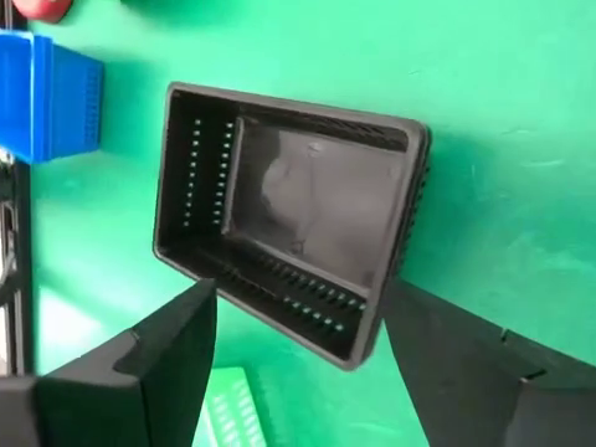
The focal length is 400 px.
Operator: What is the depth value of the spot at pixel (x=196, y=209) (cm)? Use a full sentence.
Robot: Along the camera's viewing axis, the spot at pixel (x=196, y=209) is 27.2 centimeters out.
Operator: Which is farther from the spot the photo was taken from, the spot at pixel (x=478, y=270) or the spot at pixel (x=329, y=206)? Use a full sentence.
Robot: Checking the spot at pixel (x=478, y=270) against the spot at pixel (x=329, y=206), the farther from the camera turns out to be the spot at pixel (x=329, y=206).
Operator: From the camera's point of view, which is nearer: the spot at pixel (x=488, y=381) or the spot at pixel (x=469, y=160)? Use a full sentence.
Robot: For the spot at pixel (x=488, y=381) versus the spot at pixel (x=469, y=160), closer to the camera is the spot at pixel (x=488, y=381).
